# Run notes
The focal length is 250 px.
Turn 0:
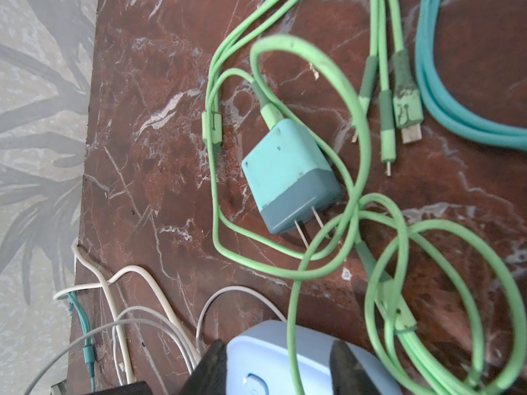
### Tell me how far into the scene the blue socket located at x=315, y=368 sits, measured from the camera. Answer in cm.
11.0cm

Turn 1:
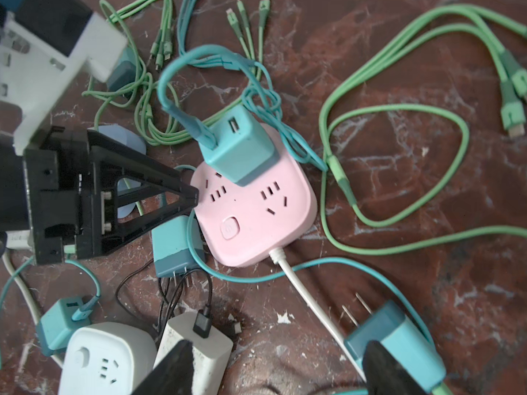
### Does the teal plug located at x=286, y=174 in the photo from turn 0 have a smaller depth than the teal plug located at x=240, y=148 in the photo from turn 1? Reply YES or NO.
YES

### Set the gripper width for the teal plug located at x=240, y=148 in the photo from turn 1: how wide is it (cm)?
4.2cm

